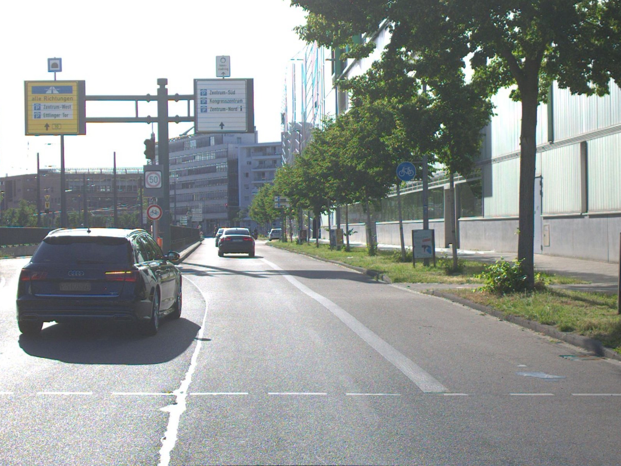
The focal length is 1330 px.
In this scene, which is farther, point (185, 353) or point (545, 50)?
point (545, 50)

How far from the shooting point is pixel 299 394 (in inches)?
487

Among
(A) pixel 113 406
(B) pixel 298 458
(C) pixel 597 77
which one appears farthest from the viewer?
(C) pixel 597 77

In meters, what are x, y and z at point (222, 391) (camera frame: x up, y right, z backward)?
(-1.48, -0.83, -12.49)

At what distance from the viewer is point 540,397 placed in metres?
12.4

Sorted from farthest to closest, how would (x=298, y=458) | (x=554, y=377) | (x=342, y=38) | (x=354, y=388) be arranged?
(x=342, y=38) > (x=554, y=377) > (x=354, y=388) > (x=298, y=458)

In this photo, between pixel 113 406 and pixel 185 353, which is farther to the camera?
pixel 185 353

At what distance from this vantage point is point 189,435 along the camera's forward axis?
32.8ft

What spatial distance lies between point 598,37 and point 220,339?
9221mm

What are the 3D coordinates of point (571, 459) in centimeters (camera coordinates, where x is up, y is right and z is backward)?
(-155, 180, -920)

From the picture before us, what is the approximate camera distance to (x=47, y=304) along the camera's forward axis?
1638 centimetres

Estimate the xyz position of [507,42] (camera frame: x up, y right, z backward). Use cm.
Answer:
(313, 327, -2208)

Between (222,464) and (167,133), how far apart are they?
42.7 meters

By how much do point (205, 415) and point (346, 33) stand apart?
54.2 feet

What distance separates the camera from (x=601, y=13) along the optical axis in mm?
26745

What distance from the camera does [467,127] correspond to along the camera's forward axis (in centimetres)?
3418

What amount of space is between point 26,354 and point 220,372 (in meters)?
2.98

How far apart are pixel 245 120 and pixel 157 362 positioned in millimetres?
41838

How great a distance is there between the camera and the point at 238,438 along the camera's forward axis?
979 centimetres

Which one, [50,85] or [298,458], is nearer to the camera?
[298,458]

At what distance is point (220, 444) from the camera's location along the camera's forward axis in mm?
9570

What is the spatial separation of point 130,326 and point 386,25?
38.9 ft

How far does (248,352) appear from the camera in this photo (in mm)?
16233
